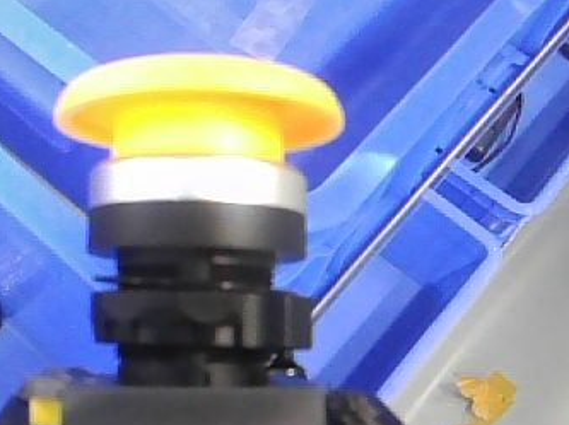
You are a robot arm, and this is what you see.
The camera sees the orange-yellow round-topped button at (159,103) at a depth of 92 mm.
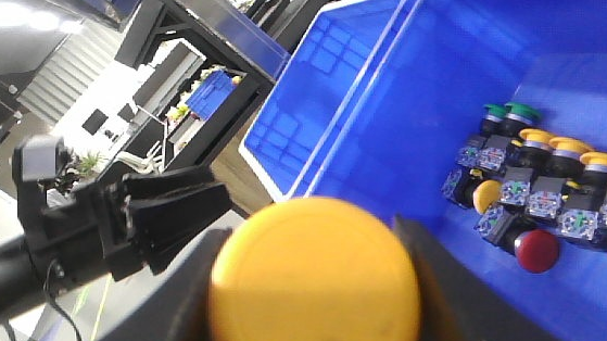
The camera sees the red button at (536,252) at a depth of 454 mm.
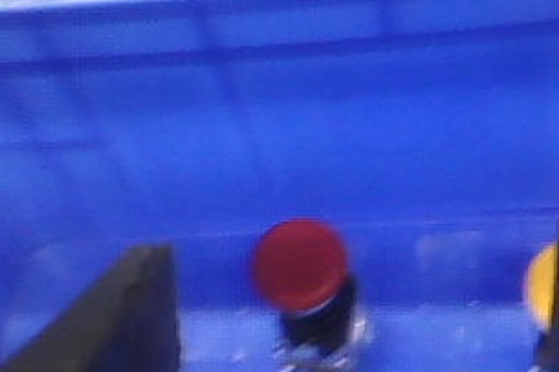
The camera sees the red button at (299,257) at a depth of 346 mm.
